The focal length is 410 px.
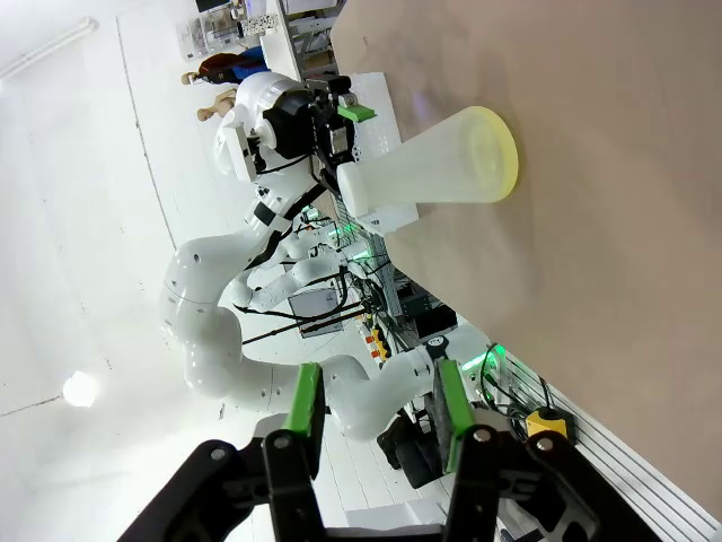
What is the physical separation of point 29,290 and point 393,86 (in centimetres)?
514.6

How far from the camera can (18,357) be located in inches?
147.46

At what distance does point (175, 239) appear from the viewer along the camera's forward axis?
4399mm

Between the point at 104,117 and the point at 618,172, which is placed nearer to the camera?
the point at 618,172

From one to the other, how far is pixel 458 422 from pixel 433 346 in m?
0.81

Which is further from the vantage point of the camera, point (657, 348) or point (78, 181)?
point (78, 181)

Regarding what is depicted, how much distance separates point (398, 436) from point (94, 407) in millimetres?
4003

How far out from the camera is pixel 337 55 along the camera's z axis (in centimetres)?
84.9

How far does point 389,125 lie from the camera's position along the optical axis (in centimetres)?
65.9

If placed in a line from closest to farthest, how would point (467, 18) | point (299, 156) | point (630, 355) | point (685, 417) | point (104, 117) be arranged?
point (685, 417)
point (630, 355)
point (467, 18)
point (299, 156)
point (104, 117)

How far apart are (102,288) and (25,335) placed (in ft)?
4.27

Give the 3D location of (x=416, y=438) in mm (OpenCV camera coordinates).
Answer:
(412, 1234, 2983)

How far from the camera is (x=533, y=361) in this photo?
1.566 ft

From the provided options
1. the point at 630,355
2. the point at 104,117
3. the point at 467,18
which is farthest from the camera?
the point at 104,117

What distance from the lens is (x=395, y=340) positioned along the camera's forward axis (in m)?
2.05

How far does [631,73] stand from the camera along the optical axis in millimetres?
207

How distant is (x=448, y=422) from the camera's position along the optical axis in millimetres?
114

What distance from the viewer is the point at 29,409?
383.7 cm

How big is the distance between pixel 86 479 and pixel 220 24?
17.821 ft

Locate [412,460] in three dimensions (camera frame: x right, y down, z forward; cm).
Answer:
(36.6, 135.9, 285.3)

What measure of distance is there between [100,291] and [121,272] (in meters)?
0.35

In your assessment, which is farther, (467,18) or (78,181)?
(78,181)

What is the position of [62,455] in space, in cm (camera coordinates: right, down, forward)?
(-358.0, 210.0, 358.1)
